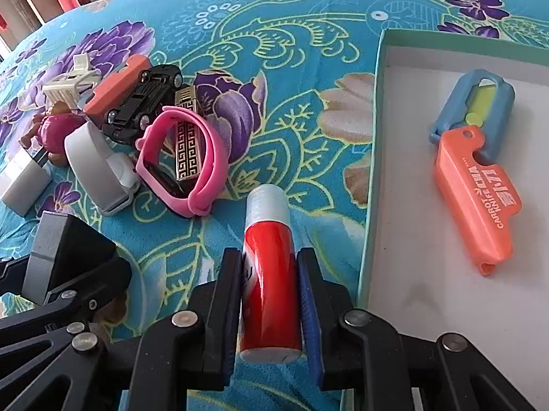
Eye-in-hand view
If a hand at the photo's centre reaches for the shallow box near x=378, y=139, does it go left or right?
right
After a vertical flip of this frame, where would the shallow box near x=378, y=139 appear: left or right?
right
